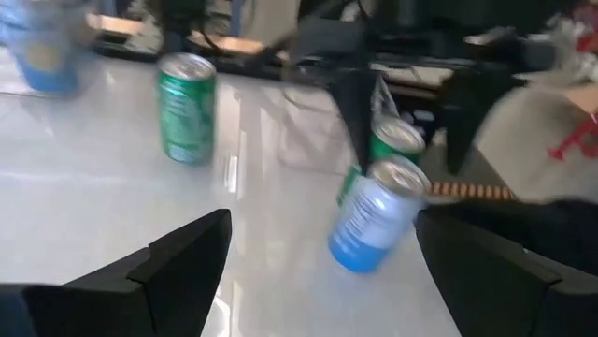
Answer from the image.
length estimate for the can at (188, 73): 0.130 metres
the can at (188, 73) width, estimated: 0.060 metres
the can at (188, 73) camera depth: 0.325 metres
